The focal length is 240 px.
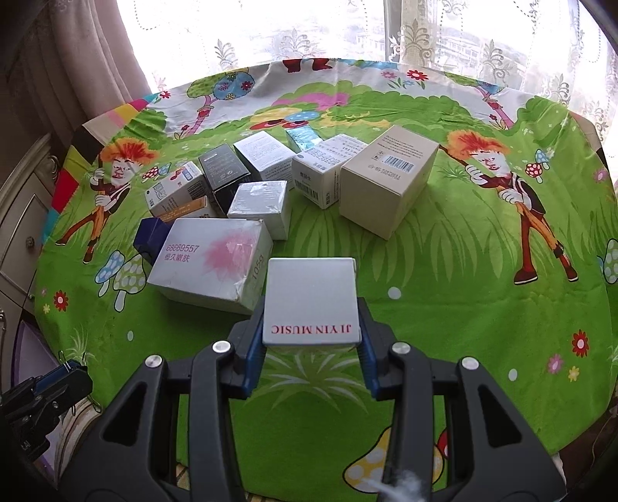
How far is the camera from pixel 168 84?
1.446ft

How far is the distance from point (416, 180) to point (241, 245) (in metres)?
0.134

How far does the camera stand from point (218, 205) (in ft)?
0.686

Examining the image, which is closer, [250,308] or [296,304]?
[296,304]

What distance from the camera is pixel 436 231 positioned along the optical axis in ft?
0.614

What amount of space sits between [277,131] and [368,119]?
136mm

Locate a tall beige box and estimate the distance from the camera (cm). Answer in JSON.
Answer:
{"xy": [390, 177], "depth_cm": 15.5}

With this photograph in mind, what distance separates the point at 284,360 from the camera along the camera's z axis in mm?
142

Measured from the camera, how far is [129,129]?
1.098 ft

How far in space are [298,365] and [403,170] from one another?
15.4 cm

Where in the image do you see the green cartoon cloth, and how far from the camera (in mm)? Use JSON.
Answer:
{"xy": [464, 309], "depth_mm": 144}

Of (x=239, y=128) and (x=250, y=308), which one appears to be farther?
(x=239, y=128)

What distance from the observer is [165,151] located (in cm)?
35.1

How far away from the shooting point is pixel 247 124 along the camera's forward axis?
35.3 centimetres

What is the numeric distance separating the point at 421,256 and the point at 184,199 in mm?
226

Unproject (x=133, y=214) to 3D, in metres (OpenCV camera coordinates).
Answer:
(-0.247, -0.035, 0.258)

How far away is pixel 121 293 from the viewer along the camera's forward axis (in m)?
0.181

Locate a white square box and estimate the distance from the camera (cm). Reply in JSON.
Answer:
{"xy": [311, 294], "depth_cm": 9.7}

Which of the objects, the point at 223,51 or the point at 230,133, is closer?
the point at 230,133

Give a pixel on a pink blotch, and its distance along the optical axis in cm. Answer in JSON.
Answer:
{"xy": [211, 262], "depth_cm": 15.3}

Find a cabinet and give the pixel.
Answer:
(23,231)

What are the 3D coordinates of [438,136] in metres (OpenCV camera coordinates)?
(0.178, -0.146, 0.279)
